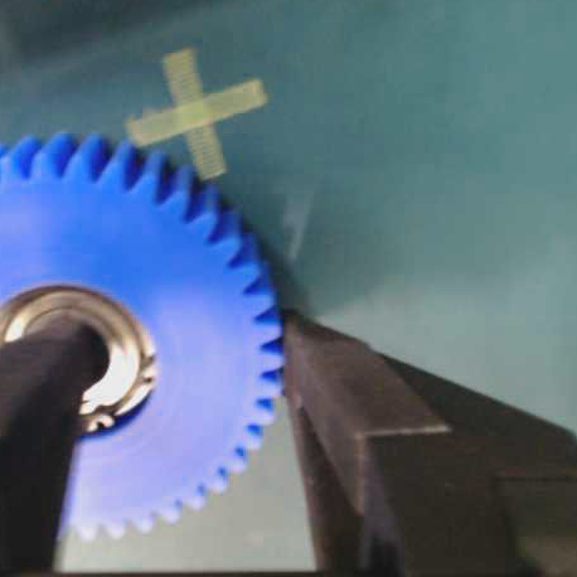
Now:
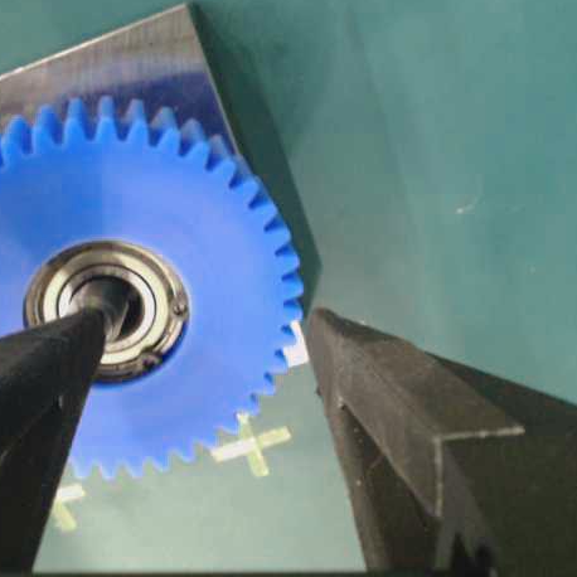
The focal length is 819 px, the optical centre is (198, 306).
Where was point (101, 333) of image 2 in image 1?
moved
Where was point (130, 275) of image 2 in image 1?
moved
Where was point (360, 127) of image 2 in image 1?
out of view
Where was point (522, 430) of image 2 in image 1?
on the gripper
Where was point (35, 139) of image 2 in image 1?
moved
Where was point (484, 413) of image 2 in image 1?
on the gripper
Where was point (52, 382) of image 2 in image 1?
on the gripper
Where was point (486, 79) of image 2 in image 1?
out of view
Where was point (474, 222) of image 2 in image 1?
out of view
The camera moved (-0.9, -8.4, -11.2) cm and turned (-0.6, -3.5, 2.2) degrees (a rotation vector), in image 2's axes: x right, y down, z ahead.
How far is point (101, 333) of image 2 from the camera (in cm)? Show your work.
Same point in image 1: it moved, so can't triangulate
Depth by eye ≈ 16.1 cm
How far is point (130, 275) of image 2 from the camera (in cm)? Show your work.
Same point in image 1: it moved, so can't triangulate
Depth by eye ≈ 17.3 cm
